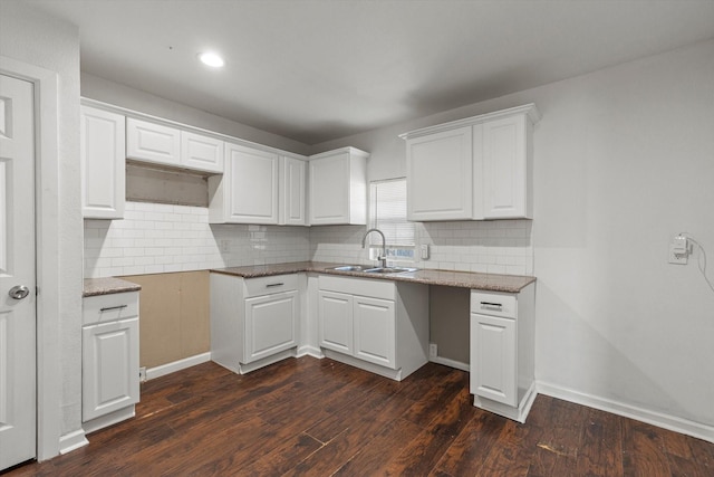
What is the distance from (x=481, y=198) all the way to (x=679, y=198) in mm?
1249

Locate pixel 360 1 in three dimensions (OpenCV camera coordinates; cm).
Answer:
(2, -128, 183)

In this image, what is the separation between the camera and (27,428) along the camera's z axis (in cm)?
188

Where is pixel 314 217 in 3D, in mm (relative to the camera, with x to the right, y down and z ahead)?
(-517, -255, 4066)

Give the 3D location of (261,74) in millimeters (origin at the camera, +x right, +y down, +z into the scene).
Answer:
(-745, -1281, 2641)

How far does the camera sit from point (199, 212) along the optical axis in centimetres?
337

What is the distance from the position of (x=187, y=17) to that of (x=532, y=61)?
228 cm

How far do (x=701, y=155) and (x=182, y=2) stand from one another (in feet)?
10.7

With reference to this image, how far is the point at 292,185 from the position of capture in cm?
395

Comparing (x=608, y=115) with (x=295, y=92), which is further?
(x=295, y=92)

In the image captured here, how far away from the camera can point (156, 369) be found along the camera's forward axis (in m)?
3.02

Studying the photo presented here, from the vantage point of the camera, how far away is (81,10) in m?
1.90

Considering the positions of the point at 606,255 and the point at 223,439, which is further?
the point at 606,255

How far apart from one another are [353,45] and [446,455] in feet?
8.53

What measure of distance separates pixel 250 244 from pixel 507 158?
277cm

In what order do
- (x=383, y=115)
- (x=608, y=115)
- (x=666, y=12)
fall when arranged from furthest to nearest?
(x=383, y=115), (x=608, y=115), (x=666, y=12)

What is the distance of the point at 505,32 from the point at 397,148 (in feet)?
5.69

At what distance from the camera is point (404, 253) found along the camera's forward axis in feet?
12.1

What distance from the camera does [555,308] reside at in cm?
273

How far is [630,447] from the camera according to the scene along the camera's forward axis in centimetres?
204

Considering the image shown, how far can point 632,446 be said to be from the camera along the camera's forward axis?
205 cm

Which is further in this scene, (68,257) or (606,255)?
(606,255)

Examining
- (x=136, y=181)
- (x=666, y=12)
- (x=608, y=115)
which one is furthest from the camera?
(x=136, y=181)
